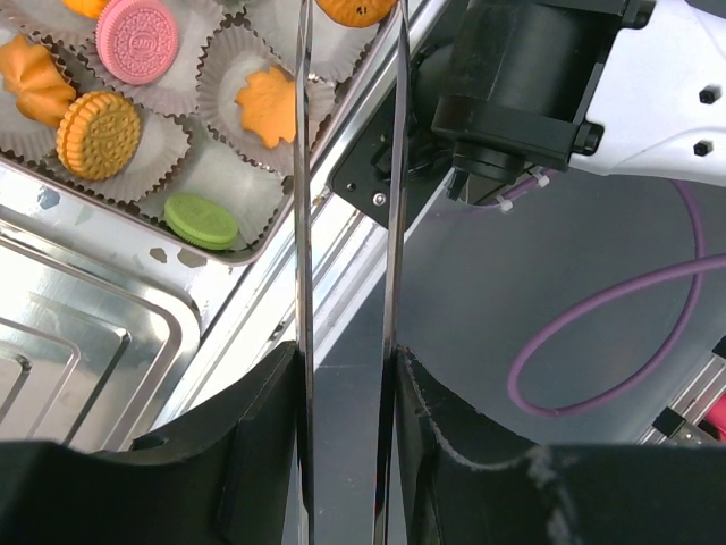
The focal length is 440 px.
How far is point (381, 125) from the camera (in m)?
0.301
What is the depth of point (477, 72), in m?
0.187
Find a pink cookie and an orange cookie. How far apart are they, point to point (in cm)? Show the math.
Pink cookie: at (137, 34), depth ≈ 22.0 cm
Orange cookie: at (99, 133), depth ≈ 22.4 cm
Gap across the image ≈ 5.3 cm
Depth gap = 22.4 - 22.0 = 0.4 cm
Total distance = sqrt(gap across the image^2 + depth gap^2) = sqrt(5.3^2 + 0.4^2) = 5.3 cm
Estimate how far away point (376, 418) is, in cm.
39.1
